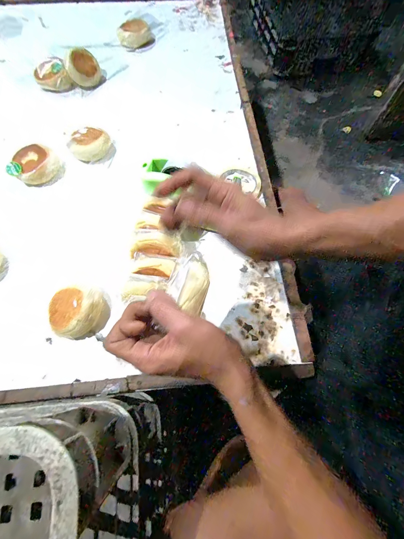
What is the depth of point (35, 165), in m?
0.52
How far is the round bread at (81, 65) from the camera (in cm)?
65.2
